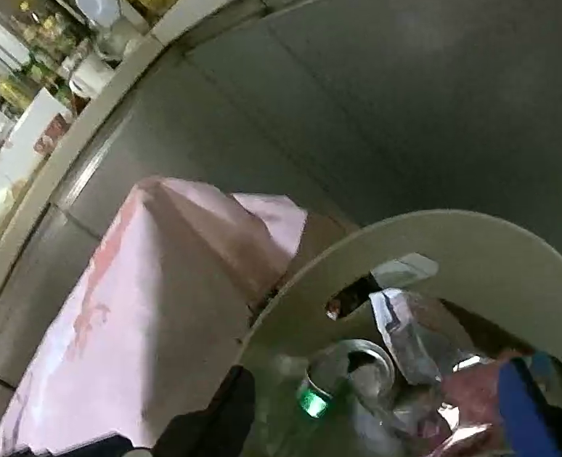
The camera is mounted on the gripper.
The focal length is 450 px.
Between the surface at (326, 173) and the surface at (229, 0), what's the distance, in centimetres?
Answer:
43.7
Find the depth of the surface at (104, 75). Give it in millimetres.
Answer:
955
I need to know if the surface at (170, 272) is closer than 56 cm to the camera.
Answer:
yep
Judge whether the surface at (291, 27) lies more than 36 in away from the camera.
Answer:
nope
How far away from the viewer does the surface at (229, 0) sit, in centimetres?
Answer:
45.0
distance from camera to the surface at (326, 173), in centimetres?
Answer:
83.2
